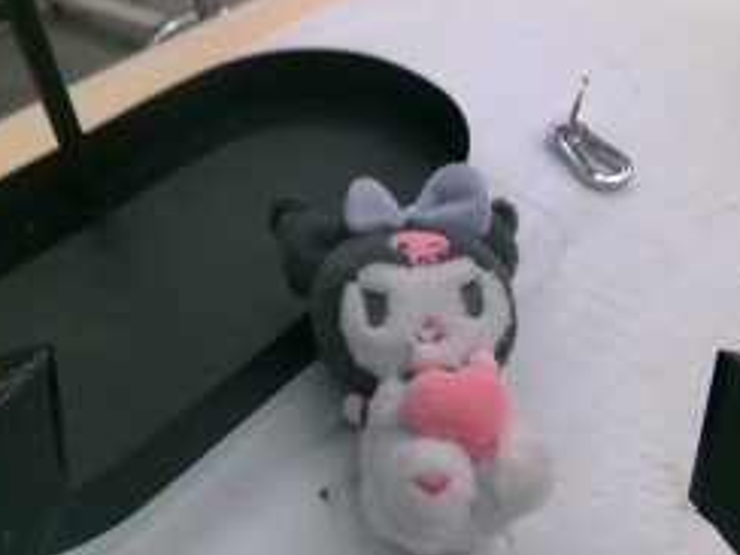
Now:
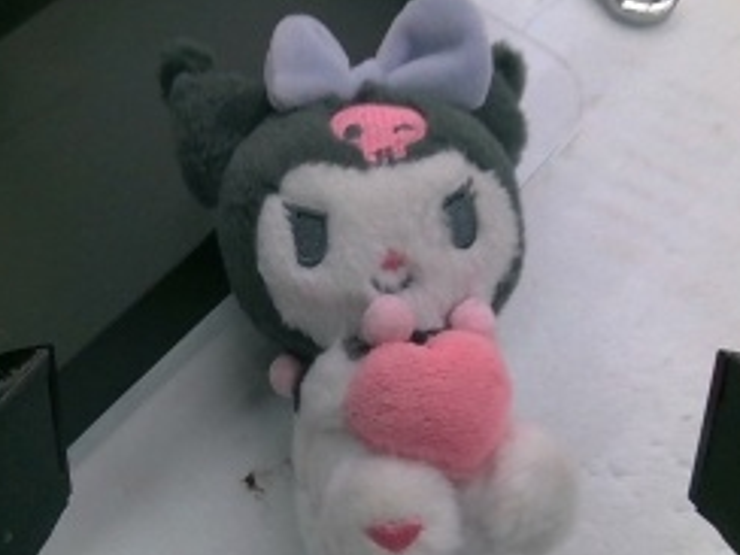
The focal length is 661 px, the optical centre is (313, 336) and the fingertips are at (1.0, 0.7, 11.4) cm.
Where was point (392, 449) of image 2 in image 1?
[430, 432]
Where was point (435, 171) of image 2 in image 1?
[455, 269]
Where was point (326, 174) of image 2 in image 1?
[385, 269]
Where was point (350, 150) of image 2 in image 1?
[401, 256]
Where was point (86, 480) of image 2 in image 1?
[204, 492]
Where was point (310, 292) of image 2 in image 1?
[376, 342]
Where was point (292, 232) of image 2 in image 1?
[364, 304]
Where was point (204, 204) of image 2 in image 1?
[300, 295]
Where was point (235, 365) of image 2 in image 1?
[312, 415]
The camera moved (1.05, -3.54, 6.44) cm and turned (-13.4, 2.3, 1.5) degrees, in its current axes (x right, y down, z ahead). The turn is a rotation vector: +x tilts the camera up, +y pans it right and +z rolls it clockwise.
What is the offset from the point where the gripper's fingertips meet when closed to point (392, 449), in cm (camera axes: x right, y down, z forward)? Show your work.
Match in image 1: (430, 432)
Lens distortion: small
With the camera's turn undone = (430, 432) rotated by (13.4, -2.3, -1.5) degrees = (403, 274)
Shift in y = 274 − 449 = -175 px
Pixels from centre = 274 − 336 = -62 px
Depth = (focal length × move down − pixels from centre × move ahead) / shift = (661 × (-3.54) − (-62) × 6.44) / (-175) = (-2339.94 − (-399.28)) / (-175) = -1940.66 / (-175) = 11.1 cm
Right of the camera = (x − centre x) × depth / focal length = (392 − 313) × 11.1 / 661 = 1.3 cm
Down from the camera = (y − centre y) × depth / focal length = (449 − 336) × 11.1 / 661 = 1.9 cm
From the fingertips = (right, down, depth) − fingertips = (1.3, 1.9, 11.1) − (1.0, 0.7, 11.4) = (0.3, 1.2, -0.3) cm
Would closing now pinch that exact spot? maybe
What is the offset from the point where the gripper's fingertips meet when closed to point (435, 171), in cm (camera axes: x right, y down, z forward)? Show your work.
Match in image 1: (455, 269)
Lens distortion: small
With the camera's turn undone = (455, 269) rotated by (13.4, -2.3, -1.5) degrees = (430, 104)
Shift in y = 104 − 171 = -67 px
Pixels from centre = 104 − 336 = -232 px
Depth = (focal length × move down − pixels from centre × move ahead) / shift = (661 × (-3.54) − (-232) × 6.44) / (-67) = (-2339.94 − (-1494.08)) / (-67) = -845.86 / (-67) = 12.6 cm
Right of the camera = (x − centre x) × depth / focal length = (435 − 313) × 12.6 / 661 = 2.3 cm
Down from the camera = (y − centre y) × depth / focal length = (171 − 336) × 12.6 / 661 = -3.1 cm
From the fingertips = (right, down, depth) − fingertips = (2.3, -3.1, 12.6) − (1.0, 0.7, 11.4) = (1.3, -3.8, 1.2) cm
Would closing now pinch that exact spot? no
